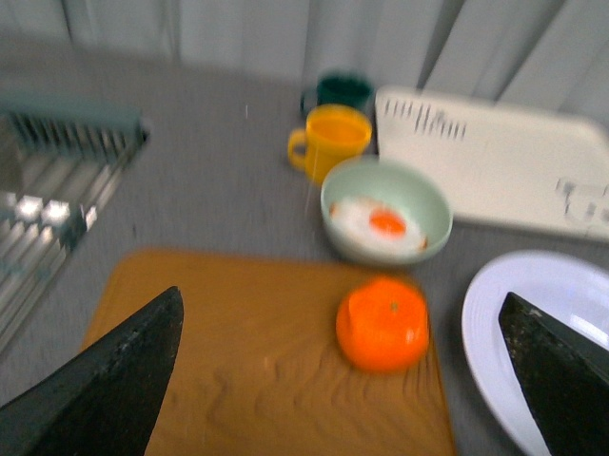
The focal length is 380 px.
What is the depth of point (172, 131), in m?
0.513
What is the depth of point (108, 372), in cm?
6.9
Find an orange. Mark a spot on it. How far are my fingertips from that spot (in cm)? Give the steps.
Where the fingertips would meet: pixel (342, 302), depth ≈ 10.2 cm
Orange: pixel (382, 317), depth ≈ 28.1 cm
Ahead = object depth − fingertip depth = 28.1 − 10.2 = 17.9 cm
Right of the fingertips ≈ 4.8 cm
Down from the fingertips ≈ 4.4 cm
Distance = √(ahead² + right² + down²) = √(17.9² + 4.8² + 4.4²) = 19.0 cm
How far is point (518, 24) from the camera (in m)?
0.531
